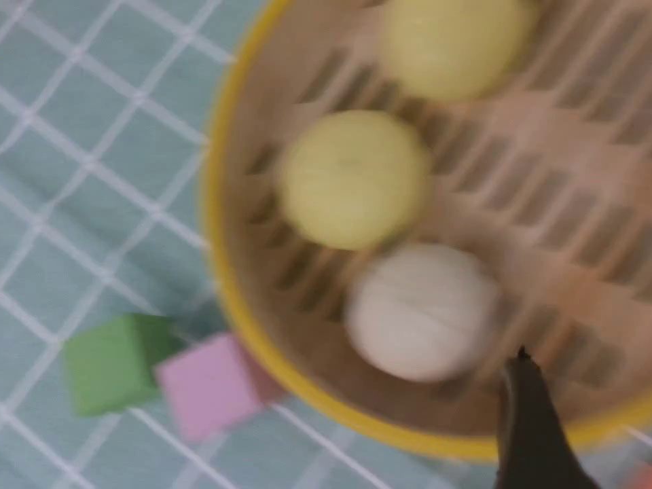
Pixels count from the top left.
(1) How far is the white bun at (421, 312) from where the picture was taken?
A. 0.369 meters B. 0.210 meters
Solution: B
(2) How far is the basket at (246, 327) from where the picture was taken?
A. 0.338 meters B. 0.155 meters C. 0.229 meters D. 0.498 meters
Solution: C
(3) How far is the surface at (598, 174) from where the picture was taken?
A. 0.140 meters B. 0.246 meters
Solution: B
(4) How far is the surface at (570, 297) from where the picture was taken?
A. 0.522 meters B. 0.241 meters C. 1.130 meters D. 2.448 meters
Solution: B
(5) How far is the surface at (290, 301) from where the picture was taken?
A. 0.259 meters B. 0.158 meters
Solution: A
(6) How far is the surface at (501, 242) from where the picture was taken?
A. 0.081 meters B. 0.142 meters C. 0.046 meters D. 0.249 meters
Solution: D
